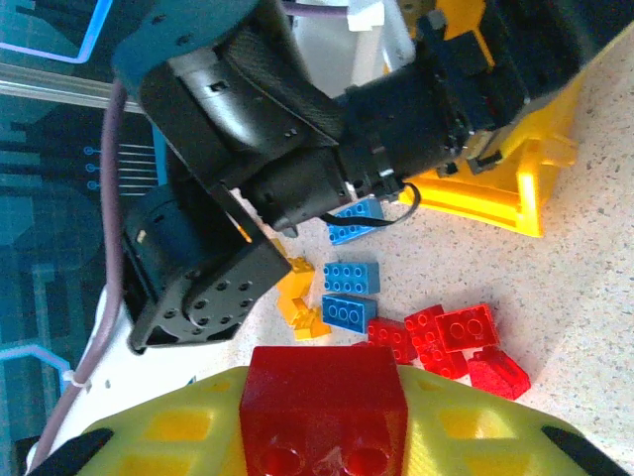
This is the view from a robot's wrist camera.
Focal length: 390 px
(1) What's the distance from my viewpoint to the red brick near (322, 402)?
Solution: Approximately 0.073m
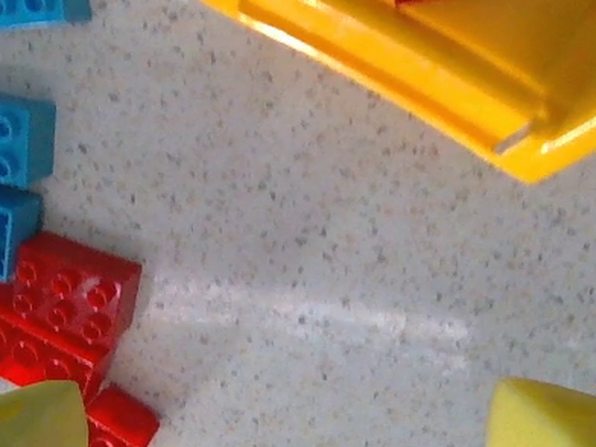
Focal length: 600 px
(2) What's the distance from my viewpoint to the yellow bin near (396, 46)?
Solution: Approximately 0.165m
